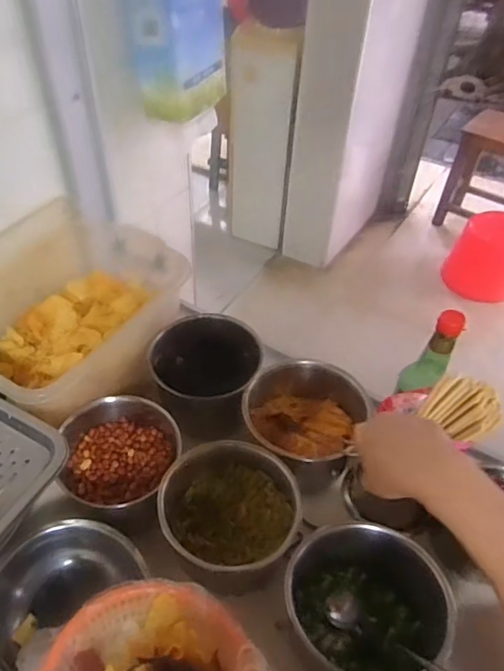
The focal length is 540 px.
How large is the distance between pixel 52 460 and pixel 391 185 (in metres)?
2.359

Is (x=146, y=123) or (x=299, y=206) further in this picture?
(x=299, y=206)

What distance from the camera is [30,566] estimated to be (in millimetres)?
614

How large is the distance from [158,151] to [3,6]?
0.402 meters

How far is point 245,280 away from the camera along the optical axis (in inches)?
95.63

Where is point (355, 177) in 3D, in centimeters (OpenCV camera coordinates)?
(45.0, -70.5, 260.1)

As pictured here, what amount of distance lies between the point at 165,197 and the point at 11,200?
38.3 centimetres

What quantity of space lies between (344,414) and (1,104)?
65.2cm

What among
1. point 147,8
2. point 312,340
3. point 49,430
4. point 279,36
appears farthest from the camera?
point 312,340

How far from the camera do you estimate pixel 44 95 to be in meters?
0.789

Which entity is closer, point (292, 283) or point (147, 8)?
point (147, 8)

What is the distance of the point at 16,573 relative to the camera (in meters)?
0.605

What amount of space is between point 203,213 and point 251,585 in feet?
7.957

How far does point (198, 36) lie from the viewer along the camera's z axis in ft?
2.999

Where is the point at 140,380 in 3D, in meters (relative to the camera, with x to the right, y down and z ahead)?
(-0.182, 0.074, 0.850)

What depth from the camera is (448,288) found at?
243.2 centimetres

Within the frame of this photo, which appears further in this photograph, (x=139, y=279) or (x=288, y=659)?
(x=139, y=279)

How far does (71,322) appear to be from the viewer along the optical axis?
90.1 centimetres

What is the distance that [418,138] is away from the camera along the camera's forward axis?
99.56 inches

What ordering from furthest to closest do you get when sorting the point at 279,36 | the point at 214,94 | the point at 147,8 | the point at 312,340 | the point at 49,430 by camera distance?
1. the point at 312,340
2. the point at 279,36
3. the point at 214,94
4. the point at 147,8
5. the point at 49,430

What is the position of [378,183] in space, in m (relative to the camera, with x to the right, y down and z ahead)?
(0.555, -0.677, 2.619)

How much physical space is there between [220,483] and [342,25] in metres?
1.651

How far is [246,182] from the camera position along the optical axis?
2399 mm
